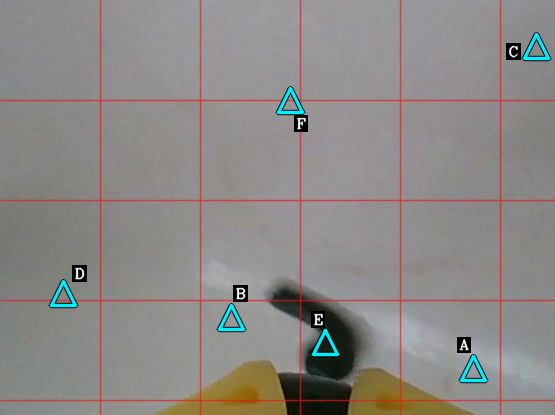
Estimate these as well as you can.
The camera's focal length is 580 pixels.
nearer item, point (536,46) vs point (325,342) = point (536,46)
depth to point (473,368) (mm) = 153
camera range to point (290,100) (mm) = 156
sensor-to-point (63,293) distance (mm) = 211
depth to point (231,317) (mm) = 183
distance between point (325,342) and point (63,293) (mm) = 100
